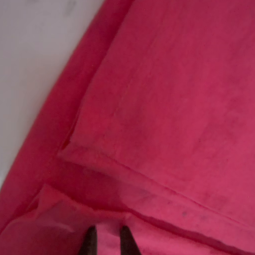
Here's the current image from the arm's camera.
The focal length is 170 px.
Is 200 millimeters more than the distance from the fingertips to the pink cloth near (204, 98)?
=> yes
